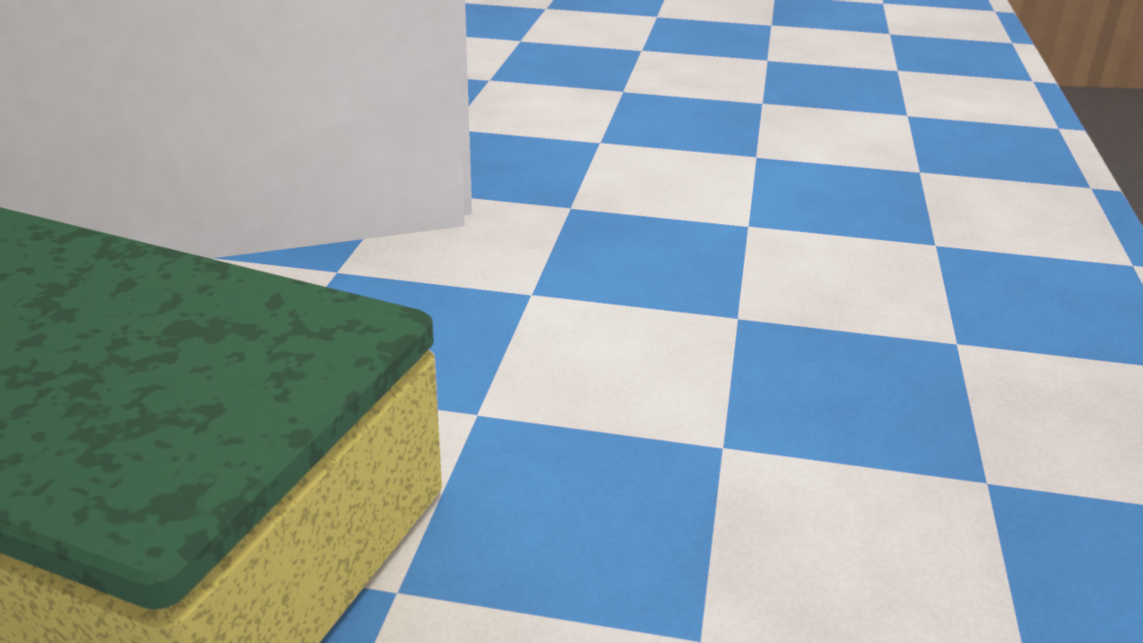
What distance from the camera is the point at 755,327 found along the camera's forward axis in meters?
0.24

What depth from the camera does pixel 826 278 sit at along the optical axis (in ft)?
0.85

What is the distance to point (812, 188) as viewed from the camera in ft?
0.99

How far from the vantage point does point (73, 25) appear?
0.738 ft

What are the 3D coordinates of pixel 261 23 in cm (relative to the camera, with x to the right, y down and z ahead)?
(-6.9, -6.6, 23.7)

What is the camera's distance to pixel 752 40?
424 millimetres

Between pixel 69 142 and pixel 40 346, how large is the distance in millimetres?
95

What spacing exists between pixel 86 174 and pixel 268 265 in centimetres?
4.5

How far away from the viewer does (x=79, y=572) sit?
0.406 feet

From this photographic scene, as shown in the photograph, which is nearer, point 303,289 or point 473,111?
point 303,289

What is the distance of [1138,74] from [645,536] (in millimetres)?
3132

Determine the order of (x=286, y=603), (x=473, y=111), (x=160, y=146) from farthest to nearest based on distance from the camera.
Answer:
(x=473, y=111) → (x=160, y=146) → (x=286, y=603)

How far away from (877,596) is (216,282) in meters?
0.12

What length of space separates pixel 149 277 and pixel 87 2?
0.269ft

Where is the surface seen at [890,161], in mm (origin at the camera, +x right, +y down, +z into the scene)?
(97, -49, 322)

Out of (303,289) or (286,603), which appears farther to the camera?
(303,289)

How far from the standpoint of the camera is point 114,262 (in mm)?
182

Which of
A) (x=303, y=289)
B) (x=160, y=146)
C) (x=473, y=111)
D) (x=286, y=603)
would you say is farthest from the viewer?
(x=473, y=111)

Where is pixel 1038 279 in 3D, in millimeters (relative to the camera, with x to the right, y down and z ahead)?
(115, -10, 260)

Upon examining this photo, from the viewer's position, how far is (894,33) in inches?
17.20

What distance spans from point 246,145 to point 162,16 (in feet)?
0.11

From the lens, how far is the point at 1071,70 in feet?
9.31

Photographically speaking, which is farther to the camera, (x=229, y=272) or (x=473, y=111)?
(x=473, y=111)
